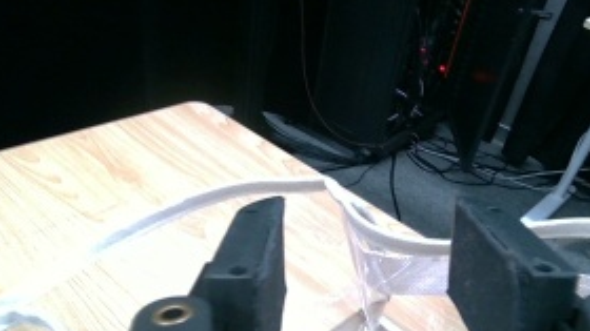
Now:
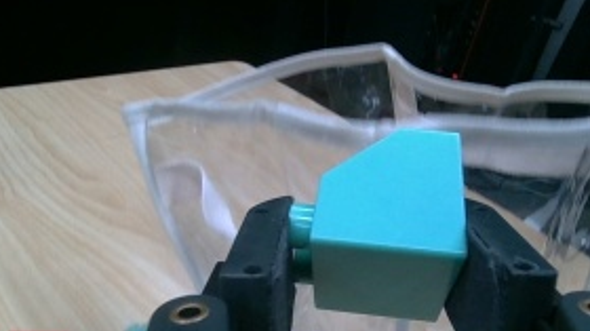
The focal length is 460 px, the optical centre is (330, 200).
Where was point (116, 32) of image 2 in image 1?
[77, 51]
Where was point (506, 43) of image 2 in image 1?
[493, 34]
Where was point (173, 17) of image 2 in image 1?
[138, 29]
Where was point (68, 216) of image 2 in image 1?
out of view
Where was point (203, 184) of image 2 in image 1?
out of view
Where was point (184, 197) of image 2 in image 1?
out of view
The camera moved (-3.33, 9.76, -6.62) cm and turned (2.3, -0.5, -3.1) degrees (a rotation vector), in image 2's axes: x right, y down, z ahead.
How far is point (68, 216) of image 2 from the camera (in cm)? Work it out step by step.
In image 1: out of view, so can't triangulate
Depth by eye: about 37.3 cm
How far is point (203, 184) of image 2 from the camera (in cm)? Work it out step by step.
In image 1: out of view, so can't triangulate
Depth by eye: about 25.3 cm
